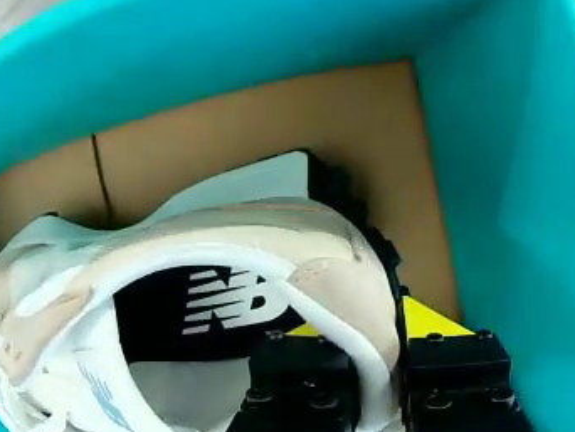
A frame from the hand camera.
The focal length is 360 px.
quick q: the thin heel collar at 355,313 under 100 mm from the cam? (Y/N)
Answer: Y.
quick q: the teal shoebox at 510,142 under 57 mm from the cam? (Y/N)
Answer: N.
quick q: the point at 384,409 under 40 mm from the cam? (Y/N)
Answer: N.
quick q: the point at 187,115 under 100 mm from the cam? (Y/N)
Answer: N.
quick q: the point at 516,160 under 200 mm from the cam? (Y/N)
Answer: Y.
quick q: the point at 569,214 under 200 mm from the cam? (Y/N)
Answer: Y.
